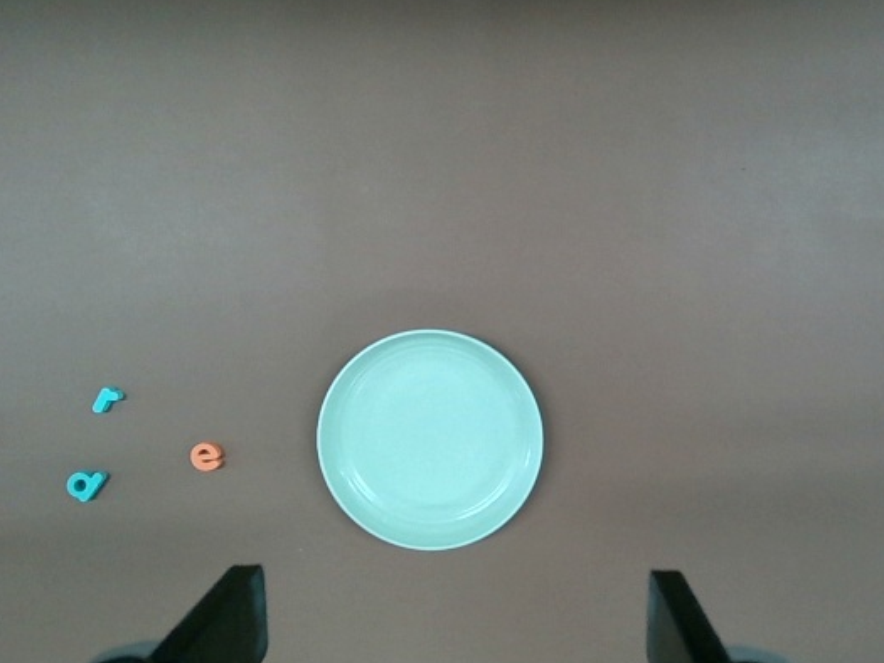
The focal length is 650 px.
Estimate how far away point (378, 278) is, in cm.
58.3
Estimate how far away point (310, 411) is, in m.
0.59
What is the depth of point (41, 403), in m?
0.59
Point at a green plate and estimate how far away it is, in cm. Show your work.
Position in the image: (428, 421)
Opposite edges: (319, 440), (543, 440)
Size in pixels = 543 - 319 = 224 px
True size ≈ 19.7 cm
Depth = focal length · true size / size in pixels = 650 · 19.7 / 224 = 57.2 cm
